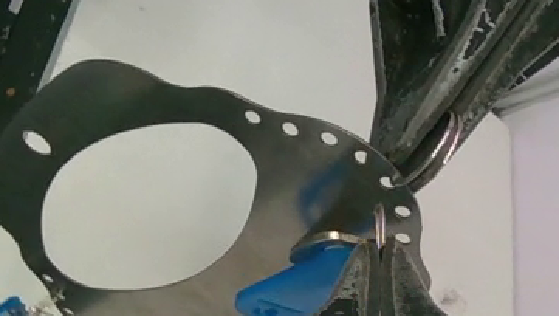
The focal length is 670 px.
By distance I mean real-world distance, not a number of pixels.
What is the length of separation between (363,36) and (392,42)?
66.1 cm

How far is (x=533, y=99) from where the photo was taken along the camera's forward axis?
41.89 inches

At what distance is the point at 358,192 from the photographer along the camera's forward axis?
15.9 cm

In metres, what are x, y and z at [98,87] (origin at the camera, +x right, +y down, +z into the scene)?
(-0.043, -0.017, 0.172)

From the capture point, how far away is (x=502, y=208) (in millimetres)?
983

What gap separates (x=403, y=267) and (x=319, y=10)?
701 mm

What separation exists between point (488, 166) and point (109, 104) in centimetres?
89.1

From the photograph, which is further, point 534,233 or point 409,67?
point 534,233

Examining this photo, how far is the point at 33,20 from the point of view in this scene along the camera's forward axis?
1.773ft

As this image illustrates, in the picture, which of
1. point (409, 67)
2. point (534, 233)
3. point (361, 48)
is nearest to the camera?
point (409, 67)

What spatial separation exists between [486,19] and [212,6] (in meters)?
0.537

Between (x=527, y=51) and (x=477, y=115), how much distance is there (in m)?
0.021

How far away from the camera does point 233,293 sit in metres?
0.172

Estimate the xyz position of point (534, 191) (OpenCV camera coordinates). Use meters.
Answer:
(0.396, 0.051, 0.989)

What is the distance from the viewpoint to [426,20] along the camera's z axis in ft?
0.627

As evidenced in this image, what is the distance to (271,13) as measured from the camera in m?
0.728

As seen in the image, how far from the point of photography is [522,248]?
0.963 meters

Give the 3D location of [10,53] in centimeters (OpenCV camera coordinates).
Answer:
(-19.3, -7.6, 52.5)

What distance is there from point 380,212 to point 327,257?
0.017m

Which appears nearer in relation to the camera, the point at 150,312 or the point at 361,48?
the point at 150,312

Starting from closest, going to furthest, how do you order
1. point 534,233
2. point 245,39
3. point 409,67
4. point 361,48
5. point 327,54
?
1. point 409,67
2. point 245,39
3. point 327,54
4. point 361,48
5. point 534,233

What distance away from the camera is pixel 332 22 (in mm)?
803

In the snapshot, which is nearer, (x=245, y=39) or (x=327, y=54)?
(x=245, y=39)
